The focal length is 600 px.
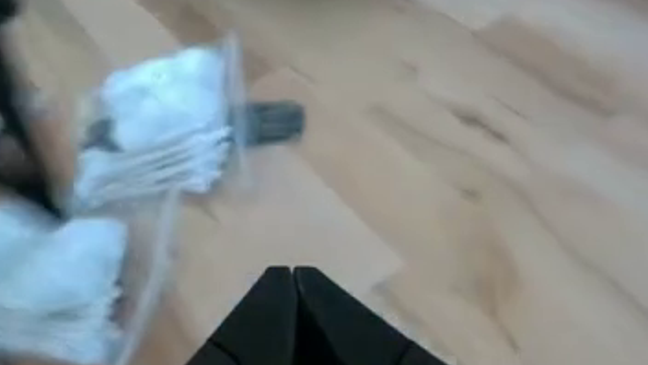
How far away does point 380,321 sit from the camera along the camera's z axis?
83 mm

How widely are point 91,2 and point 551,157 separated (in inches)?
13.19

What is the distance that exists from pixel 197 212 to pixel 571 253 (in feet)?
0.551

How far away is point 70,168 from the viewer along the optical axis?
1.054ft

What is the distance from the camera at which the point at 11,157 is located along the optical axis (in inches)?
6.64

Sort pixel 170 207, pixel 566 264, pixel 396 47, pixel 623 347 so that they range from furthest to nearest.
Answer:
1. pixel 396 47
2. pixel 170 207
3. pixel 566 264
4. pixel 623 347

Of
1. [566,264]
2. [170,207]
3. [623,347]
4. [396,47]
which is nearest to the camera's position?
[623,347]

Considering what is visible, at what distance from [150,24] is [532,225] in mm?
278

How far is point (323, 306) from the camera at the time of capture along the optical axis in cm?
8.7

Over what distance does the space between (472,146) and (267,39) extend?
148mm

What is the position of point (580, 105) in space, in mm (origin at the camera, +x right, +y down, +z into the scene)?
(125, -38, 317)

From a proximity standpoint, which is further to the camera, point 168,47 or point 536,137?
point 168,47

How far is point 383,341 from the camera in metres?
0.076

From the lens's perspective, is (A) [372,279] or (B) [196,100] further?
(B) [196,100]

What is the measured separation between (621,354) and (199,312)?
16.4cm

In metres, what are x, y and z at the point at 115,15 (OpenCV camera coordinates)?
(-0.152, -0.121, 0.417)

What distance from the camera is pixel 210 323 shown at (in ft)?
0.835

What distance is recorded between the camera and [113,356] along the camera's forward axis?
24.7 cm

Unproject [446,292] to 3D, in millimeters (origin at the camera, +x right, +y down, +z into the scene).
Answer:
(49, 45, 257)

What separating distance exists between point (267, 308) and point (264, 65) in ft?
0.961

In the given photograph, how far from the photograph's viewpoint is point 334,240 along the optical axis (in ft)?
0.911

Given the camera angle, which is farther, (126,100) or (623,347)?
(126,100)

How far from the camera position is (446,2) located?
383mm
